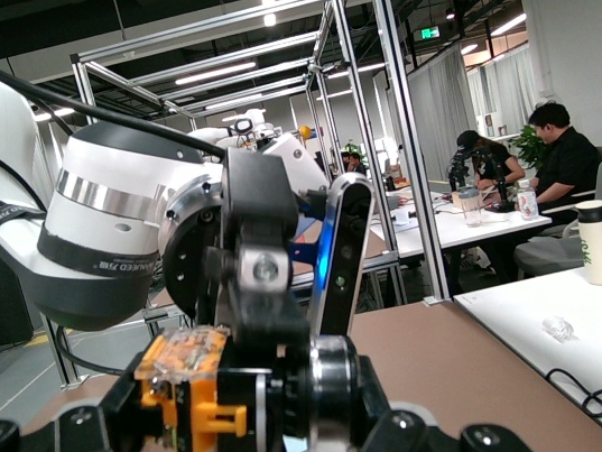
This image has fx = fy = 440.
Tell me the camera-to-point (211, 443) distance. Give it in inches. about 4.8 inches
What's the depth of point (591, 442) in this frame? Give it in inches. about 25.6 inches
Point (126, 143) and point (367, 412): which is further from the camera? point (126, 143)
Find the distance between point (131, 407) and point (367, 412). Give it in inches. about 2.7 inches
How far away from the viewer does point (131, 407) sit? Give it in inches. about 5.0 inches
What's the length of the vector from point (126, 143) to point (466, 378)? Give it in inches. about 32.3 inches
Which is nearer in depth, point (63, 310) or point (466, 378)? point (63, 310)
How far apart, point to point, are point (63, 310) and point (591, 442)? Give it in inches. about 28.9 inches
